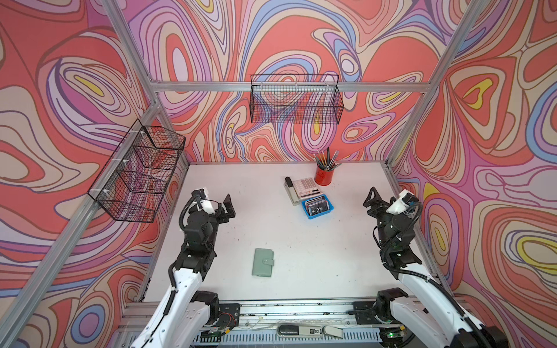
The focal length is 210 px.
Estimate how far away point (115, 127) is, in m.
0.737
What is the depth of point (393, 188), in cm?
115.8
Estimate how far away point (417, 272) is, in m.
0.540
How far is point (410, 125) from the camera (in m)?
1.080
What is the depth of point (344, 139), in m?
1.186
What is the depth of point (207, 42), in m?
0.822
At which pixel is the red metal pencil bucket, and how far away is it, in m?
(322, 177), 1.077 m
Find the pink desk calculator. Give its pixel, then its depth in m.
(308, 187), 1.101 m
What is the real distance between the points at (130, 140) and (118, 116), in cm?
8.7
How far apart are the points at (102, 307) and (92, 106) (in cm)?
62.3
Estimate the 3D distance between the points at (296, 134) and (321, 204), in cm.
41.0
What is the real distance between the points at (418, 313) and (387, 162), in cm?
89.5
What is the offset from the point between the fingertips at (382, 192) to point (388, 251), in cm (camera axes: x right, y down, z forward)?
-6.5, 16.1, -16.5
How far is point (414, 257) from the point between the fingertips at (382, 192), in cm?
25.1
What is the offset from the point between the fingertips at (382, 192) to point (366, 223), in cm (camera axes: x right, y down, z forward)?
2.8, 15.2, 21.8
